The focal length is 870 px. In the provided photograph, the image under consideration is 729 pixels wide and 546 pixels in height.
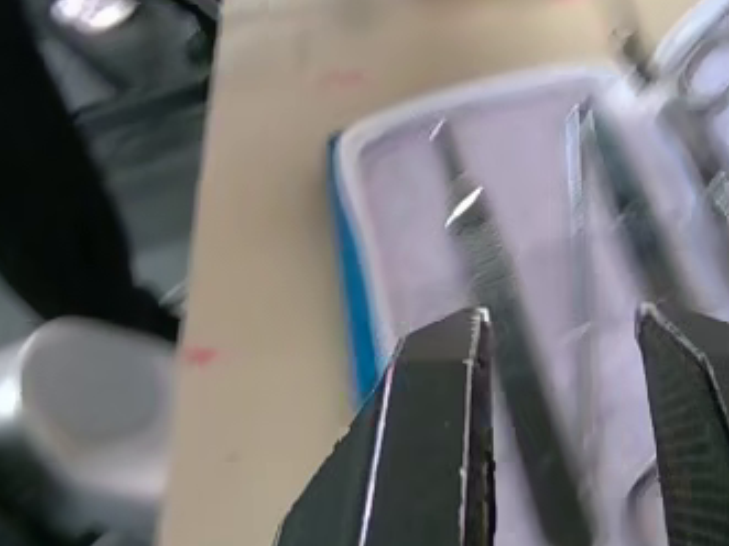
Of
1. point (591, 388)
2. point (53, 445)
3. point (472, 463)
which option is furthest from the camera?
point (53, 445)

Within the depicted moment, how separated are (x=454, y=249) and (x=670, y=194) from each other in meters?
0.05

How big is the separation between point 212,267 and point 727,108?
0.451 feet

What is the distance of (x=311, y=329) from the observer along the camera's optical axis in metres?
0.20

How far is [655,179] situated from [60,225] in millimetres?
797

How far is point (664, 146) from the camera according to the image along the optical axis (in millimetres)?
209

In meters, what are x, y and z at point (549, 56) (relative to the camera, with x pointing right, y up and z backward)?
(0.056, 0.066, -0.258)

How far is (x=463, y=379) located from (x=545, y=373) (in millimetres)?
103

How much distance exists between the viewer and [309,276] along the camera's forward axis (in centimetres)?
21.8

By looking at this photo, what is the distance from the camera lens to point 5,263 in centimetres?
92.2

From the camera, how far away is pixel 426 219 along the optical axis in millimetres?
220

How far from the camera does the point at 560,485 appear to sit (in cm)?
15.6

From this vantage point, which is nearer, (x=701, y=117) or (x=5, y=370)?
(x=701, y=117)

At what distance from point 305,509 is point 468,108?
0.19m

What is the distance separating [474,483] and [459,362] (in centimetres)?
1.5

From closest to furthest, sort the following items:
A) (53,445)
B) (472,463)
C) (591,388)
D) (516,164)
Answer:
(472,463) < (591,388) < (516,164) < (53,445)

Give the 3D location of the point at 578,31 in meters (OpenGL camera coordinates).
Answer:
(0.067, 0.075, -0.263)

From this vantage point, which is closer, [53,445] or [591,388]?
[591,388]

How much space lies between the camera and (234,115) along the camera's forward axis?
0.929 feet

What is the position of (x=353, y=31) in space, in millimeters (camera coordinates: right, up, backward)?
(-3, 84, -304)

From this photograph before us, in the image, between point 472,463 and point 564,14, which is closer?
point 472,463

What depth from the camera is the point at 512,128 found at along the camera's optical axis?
233mm

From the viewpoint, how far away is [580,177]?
21.2 cm
